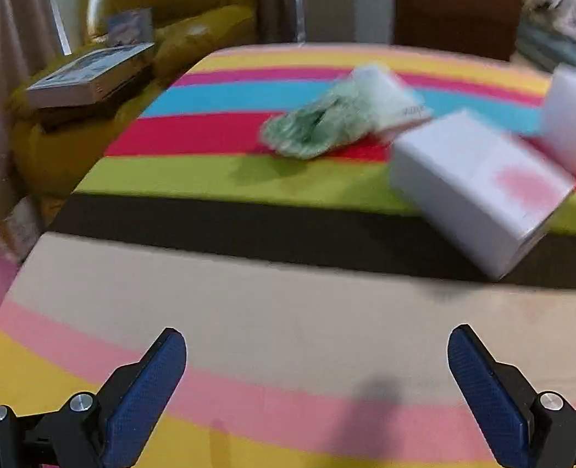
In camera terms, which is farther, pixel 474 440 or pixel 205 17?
pixel 205 17

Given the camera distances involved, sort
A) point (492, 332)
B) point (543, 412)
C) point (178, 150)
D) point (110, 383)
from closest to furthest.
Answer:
point (543, 412) < point (110, 383) < point (492, 332) < point (178, 150)

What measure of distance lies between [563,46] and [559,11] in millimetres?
199

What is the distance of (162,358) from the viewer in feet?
0.312

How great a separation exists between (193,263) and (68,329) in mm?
84

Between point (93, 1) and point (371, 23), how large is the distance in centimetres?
126.3

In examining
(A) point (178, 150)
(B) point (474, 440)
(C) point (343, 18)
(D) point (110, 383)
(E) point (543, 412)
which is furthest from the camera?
(C) point (343, 18)

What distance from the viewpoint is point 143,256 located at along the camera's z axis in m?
0.183

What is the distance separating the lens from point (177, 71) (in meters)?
0.809

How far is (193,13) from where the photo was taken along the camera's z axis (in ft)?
3.683

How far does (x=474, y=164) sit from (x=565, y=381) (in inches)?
4.59

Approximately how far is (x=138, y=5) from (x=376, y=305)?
1530mm

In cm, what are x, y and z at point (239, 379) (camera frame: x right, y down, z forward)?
(-2.1, 6.1, 13.2)

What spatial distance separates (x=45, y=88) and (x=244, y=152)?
932 mm

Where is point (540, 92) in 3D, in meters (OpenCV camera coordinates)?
(0.281, -0.164, 0.279)

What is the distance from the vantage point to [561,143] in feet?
0.627

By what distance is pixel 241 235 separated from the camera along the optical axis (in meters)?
0.184

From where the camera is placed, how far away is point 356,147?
0.226m

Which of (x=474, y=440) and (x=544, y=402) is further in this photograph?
(x=474, y=440)

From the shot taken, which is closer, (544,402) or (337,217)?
(544,402)

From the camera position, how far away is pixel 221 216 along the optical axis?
196 millimetres

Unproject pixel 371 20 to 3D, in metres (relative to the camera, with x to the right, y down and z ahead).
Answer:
(0.333, -0.915, 1.204)

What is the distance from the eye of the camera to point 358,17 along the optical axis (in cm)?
120.7
